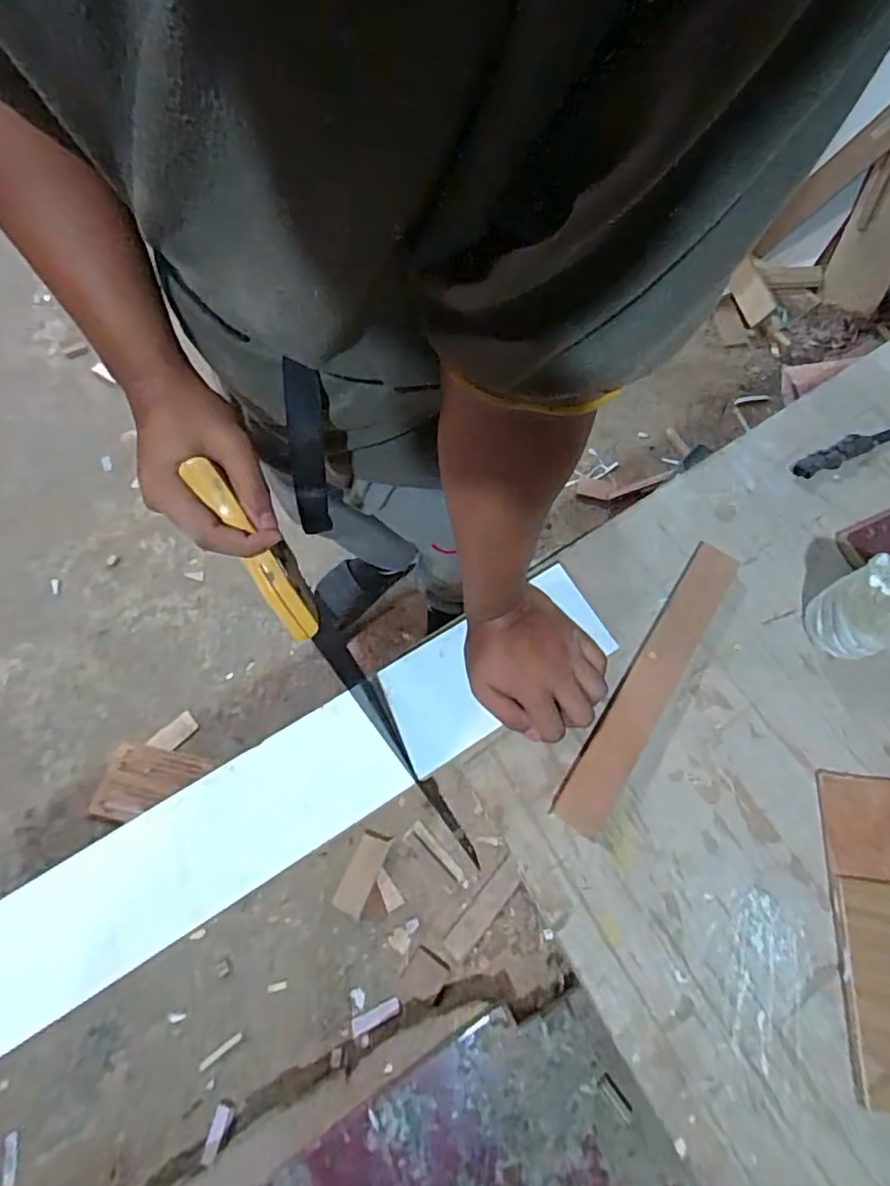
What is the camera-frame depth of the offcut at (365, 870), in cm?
103.4
